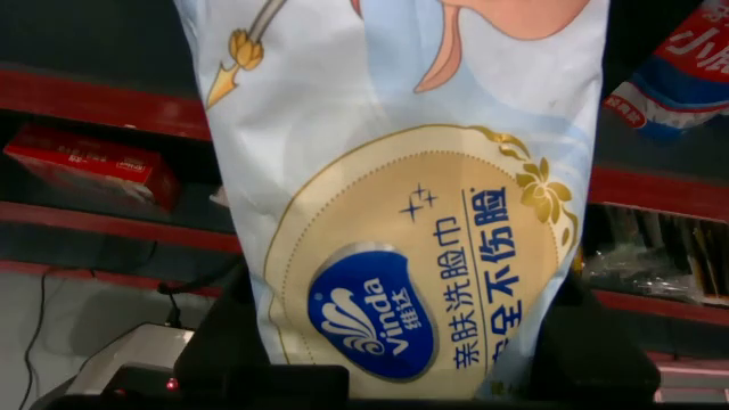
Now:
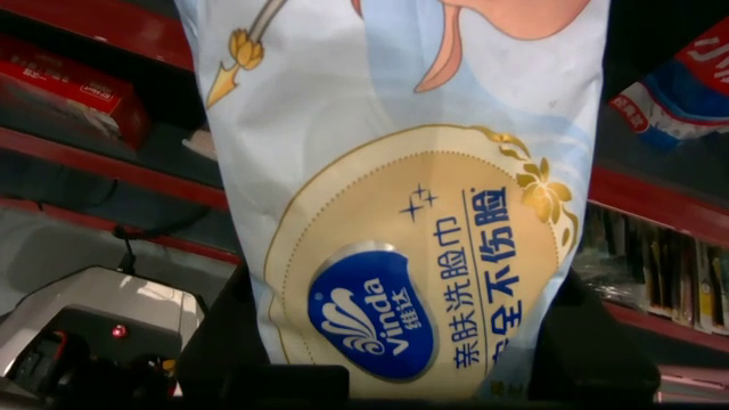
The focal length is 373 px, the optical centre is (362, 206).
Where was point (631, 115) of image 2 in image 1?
[627, 113]
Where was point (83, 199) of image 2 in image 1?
[129, 262]
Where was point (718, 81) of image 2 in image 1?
[702, 70]
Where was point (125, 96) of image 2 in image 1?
[155, 165]
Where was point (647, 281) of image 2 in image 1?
[695, 271]
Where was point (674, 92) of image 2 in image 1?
[663, 86]
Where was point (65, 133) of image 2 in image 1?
[107, 205]
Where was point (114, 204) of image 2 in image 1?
[156, 262]
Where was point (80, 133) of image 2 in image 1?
[120, 204]
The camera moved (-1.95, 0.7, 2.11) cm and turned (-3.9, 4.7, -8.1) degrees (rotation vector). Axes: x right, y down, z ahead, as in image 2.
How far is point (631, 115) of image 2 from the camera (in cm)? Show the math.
In image 1: (627, 113)
Lens distortion: small
Corrected for the turn = (627, 113) rotated by (3.9, -4.7, 8.1) degrees = (599, 126)
Shift in x = 599 − 631 = -32 px
Pixels from centre = 599 − 362 = 237 px
Depth = (focal length × move right − pixels from centre × move ahead) ÷ shift = (373 × (-1.95) − 237 × 2.11) ÷ (-32) = (-727.35 − 500.07) ÷ (-32) = -1227.42 ÷ (-32) = 38.4 cm
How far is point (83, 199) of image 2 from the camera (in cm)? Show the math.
In image 1: (129, 262)
Lens distortion: small
Corrected for the turn = (129, 262) rotated by (3.9, -4.7, 8.1) degrees = (81, 202)
Shift in y = 202 − 199 = 3 px, too small to triangulate
Estimated depth ≈ 98.5 cm
